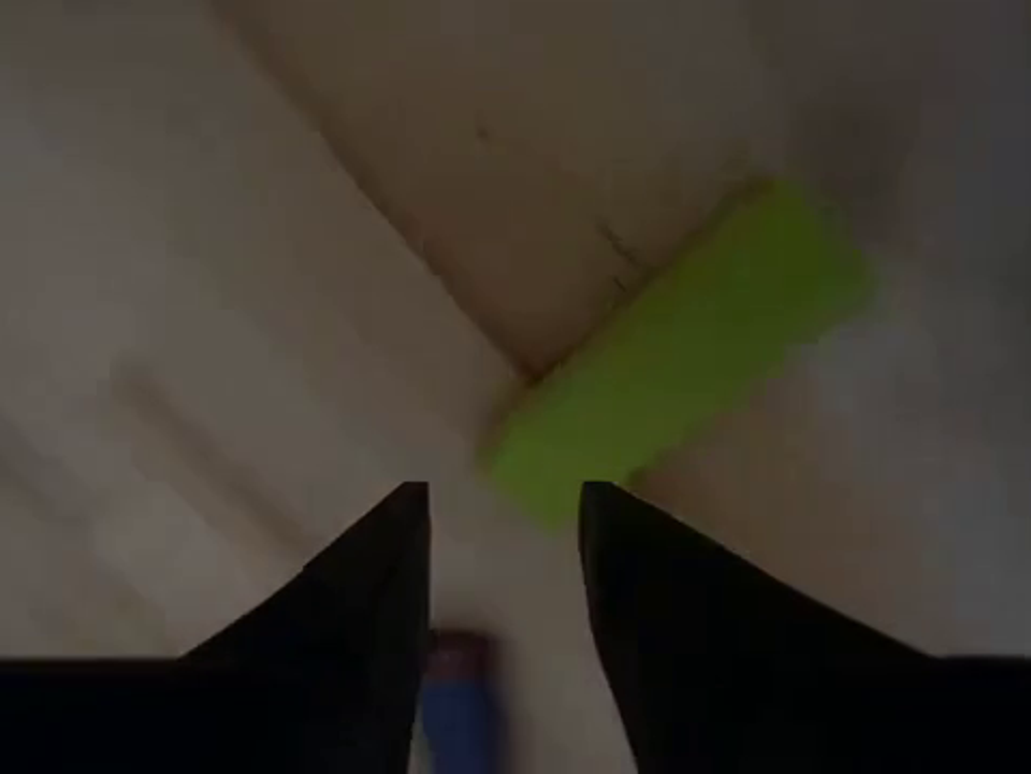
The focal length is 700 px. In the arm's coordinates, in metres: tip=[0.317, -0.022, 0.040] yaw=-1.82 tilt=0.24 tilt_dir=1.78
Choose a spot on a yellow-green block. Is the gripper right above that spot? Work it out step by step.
Yellow-green block: at (681, 353)
Where the gripper would land: (528, 432)
Offset right in the image ≈ 0.026 m
Offset up in the image ≈ 0.018 m
Image right, in the arm's axes = (cos(yaw), sin(yaw)) = (cos(-1.82), sin(-1.82)) = (-0.247, -0.969)
Image up, in the arm's axes = (-sin(yaw), cos(yaw)) = (0.969, -0.247)
Move = offset right × image right + offset up × image up = 0.026 × (-0.247, -0.969) + 0.018 × (0.969, -0.247) = (0.011, -0.030) m
New position = tip + move = (0.317, -0.022) + (0.011, -0.030) = (0.328, -0.052) m
Distance to move = √(0.011² + (-0.030)²) = 0.032 m
Lined up (within 0.02 m)? 0.032 ≥ 0.02, so no
